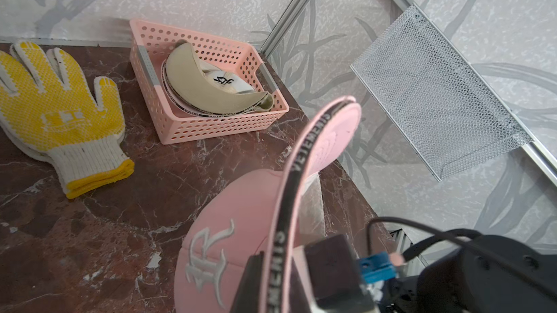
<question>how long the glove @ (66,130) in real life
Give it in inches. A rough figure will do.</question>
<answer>9 in</answer>
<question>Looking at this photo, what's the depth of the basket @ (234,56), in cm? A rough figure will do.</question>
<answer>60 cm</answer>
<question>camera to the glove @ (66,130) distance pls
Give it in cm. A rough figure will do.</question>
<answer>31 cm</answer>
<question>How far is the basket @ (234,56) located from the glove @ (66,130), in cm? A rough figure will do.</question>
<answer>39 cm</answer>
